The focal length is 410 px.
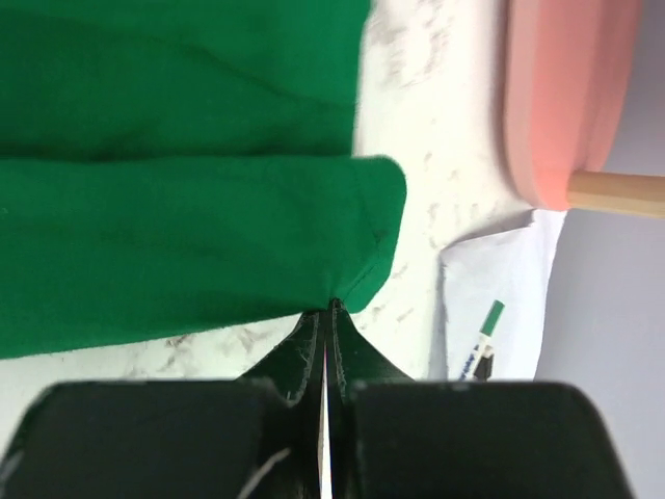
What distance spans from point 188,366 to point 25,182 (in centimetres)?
9.6

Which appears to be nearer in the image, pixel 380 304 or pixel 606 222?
pixel 380 304

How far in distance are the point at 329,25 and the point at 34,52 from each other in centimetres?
10.7

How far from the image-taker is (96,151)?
0.434 feet

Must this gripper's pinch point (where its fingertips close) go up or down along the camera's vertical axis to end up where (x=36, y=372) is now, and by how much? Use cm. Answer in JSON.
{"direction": "down", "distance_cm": 2.2}

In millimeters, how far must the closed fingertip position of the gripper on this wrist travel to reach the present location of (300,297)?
25

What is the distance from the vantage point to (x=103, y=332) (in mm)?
142

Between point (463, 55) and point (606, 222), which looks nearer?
point (463, 55)

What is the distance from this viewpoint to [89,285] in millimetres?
134

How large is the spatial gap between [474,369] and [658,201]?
0.589ft

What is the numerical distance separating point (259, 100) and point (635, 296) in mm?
428

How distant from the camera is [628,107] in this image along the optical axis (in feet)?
1.289

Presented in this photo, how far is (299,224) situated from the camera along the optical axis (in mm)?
172

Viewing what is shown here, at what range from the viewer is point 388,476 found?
29 mm

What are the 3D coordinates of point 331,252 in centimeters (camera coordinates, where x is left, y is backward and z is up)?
(-0.1, -17.9, -0.1)

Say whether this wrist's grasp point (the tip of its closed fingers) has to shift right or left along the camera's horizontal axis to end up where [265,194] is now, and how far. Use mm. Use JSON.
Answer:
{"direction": "left", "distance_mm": 24}

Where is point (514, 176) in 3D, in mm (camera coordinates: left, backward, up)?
(-132, -290, 53)

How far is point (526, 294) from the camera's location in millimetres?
384

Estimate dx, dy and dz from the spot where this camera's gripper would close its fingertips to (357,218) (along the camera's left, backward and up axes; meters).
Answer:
(-0.014, -0.038, 0.035)

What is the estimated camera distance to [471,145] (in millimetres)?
274

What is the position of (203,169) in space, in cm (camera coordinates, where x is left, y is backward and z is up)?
(4.7, -15.0, 3.0)

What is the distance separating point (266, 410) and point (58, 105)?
12.9 cm

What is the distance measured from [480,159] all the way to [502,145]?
0.030m

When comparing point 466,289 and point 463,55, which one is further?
point 466,289

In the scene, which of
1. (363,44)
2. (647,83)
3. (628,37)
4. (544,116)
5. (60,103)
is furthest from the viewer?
(647,83)

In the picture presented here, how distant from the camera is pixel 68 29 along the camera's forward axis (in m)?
0.118

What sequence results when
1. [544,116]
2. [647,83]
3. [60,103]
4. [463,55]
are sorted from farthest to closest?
[647,83], [544,116], [463,55], [60,103]
